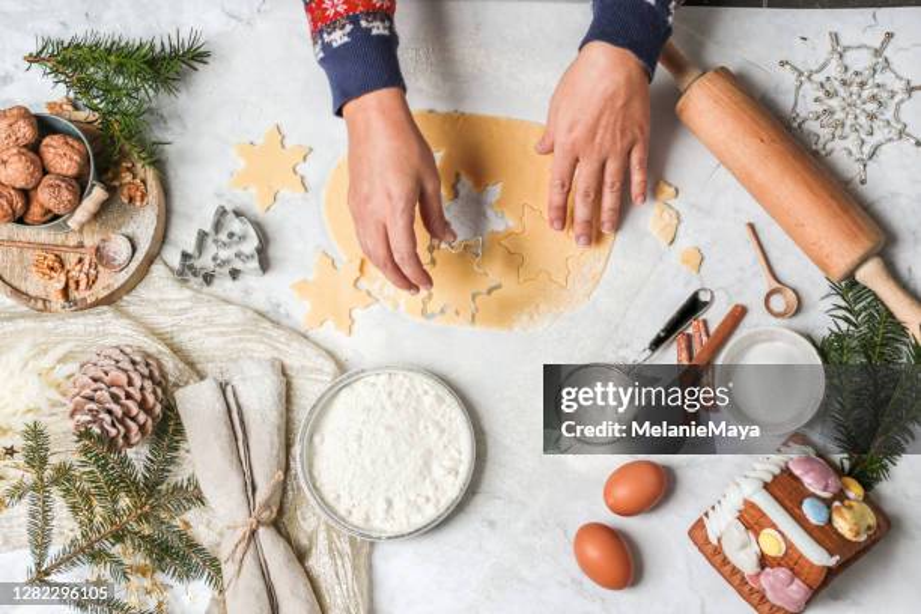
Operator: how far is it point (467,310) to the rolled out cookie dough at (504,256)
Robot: They're about 0.057 m apart.
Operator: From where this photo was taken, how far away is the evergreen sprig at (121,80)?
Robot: I'd estimate 1.121 m.
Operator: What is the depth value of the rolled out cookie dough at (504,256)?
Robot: Roughly 1.104 m.
